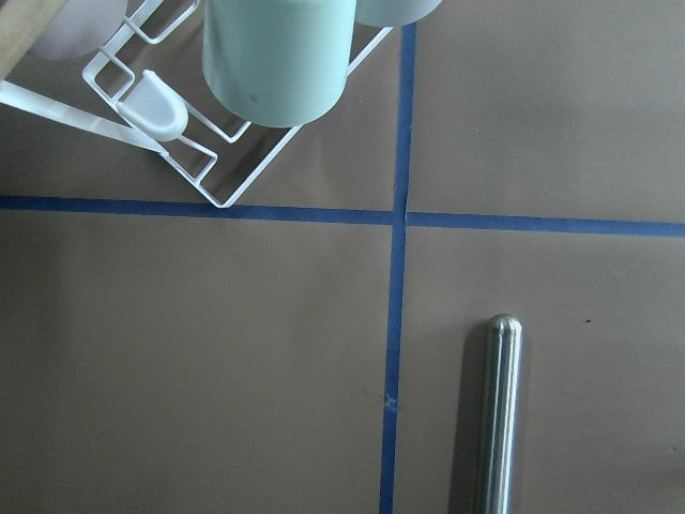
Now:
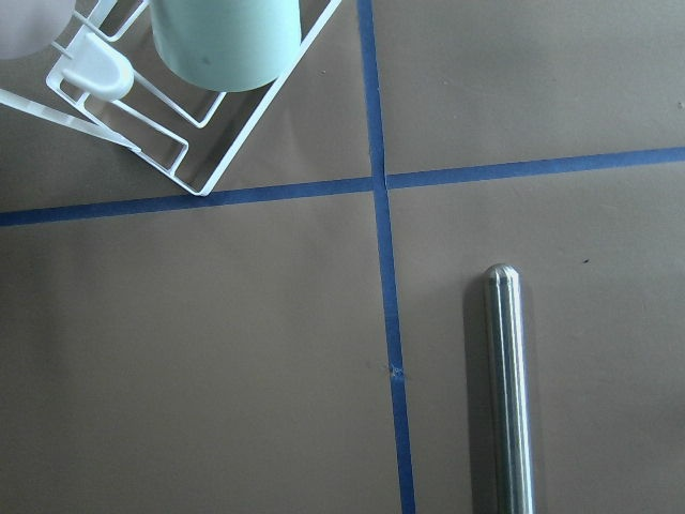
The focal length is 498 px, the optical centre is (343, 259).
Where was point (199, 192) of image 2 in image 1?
[222, 204]
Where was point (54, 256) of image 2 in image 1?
[69, 247]
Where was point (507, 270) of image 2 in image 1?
[512, 322]
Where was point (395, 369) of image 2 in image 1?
[390, 400]
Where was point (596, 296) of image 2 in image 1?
[592, 355]
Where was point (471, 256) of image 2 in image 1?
[478, 301]
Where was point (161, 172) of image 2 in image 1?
[186, 181]
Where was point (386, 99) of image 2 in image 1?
[417, 137]
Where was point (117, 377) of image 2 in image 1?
[117, 372]
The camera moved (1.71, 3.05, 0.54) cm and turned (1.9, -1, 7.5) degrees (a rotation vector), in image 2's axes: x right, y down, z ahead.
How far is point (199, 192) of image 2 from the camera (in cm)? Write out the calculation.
Match in image 1: (222, 204)
Lens distortion: small
Without the rotation = (222, 204) rotated by (-1.9, 1, -7.5) degrees = (226, 236)
Parallax in y = 236 - 192 = 44 px
Pixels from centre = 236 - 259 = -23 px
Depth = (focal length · move down - pixels from centre · move ahead) / parallax = (498 · 3.05 - (-23) · 0.54) / 44 = (1518.9 - (-12.42)) / 44 = 1531.32 / 44 = 34.8 cm
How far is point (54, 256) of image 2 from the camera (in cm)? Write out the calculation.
Match in image 1: (69, 247)
Lens distortion: small
Without the rotation = (69, 247) rotated by (-1.9, 1, -7.5) degrees = (82, 299)
Parallax in y = 299 - 256 = 43 px
Pixels from centre = 299 - 259 = 40 px
Depth = (focal length · move down - pixels from centre · move ahead) / parallax = (498 · 3.05 - 40 · 0.54) / 43 = (1518.9 - 21.6) / 43 = 1497.3 / 43 = 34.8 cm
